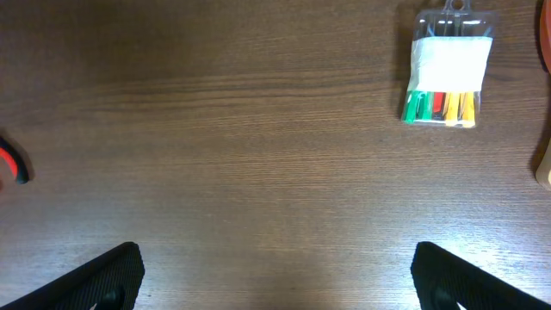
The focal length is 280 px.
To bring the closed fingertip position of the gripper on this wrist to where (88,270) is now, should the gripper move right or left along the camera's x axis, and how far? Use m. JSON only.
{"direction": "left", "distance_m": 0.048}

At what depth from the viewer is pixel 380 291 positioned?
0.320 meters

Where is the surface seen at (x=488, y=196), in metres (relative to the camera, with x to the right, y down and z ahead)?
(0.231, 0.046, 0.296)

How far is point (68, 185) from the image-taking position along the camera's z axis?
1.236ft

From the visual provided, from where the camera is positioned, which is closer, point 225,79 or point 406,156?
point 406,156

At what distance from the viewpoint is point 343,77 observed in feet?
1.025

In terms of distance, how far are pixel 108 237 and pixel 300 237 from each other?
0.257 meters

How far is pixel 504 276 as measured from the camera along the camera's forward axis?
298 millimetres

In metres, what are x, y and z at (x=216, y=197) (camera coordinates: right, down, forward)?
(-0.069, 0.054, 0.344)

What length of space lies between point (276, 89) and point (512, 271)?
324mm

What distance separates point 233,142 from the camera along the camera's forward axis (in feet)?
1.106

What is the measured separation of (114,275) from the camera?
0.264 ft

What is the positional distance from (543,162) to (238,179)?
1.061 feet

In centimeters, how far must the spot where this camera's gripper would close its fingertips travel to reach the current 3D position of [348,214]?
24.4

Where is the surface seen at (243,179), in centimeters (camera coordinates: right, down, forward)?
(-3.6, 3.1, 33.8)

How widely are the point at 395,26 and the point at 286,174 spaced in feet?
0.665

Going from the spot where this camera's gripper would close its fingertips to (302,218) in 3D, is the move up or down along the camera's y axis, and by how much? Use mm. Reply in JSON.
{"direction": "down", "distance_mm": 41}

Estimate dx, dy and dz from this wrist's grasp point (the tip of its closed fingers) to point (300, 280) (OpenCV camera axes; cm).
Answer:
(3.3, 11.6, 23.9)

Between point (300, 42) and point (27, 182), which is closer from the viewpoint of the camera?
point (300, 42)

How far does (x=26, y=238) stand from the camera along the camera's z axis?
15.46 inches

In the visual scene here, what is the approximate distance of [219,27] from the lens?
0.332 meters

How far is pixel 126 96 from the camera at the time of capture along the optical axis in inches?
14.00

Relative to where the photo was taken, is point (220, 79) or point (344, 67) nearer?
point (344, 67)

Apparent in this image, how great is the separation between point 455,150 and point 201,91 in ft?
0.969

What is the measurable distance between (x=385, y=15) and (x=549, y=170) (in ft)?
0.743
